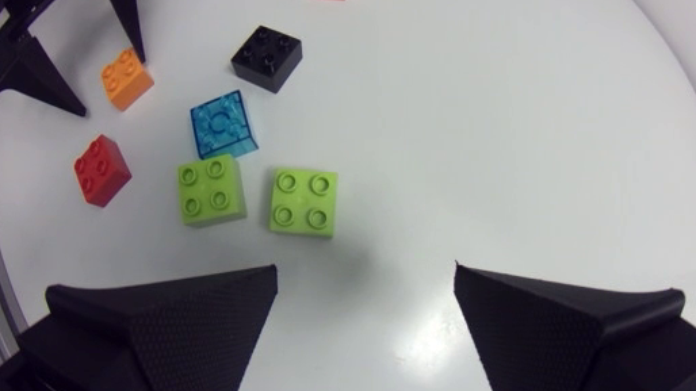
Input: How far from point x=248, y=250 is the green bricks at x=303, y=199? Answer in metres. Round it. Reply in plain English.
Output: The segment joining the green bricks at x=303, y=199 and point x=248, y=250 has a length of 0.05 metres.
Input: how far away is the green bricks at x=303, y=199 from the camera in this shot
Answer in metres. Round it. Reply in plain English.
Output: The estimated depth of the green bricks at x=303, y=199 from the camera is 0.15 metres.
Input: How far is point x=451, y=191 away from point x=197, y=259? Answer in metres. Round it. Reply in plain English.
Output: A straight line from point x=451, y=191 to point x=197, y=259 would be 0.15 metres long.
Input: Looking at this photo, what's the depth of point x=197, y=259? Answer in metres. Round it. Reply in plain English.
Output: Looking through the camera, point x=197, y=259 is about 0.16 metres away.
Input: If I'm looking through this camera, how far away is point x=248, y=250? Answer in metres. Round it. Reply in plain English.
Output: The distance from the camera to point x=248, y=250 is 0.16 metres.
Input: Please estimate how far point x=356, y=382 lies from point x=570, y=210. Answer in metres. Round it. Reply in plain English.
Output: Taking depth into account, point x=356, y=382 and point x=570, y=210 are 0.18 metres apart.
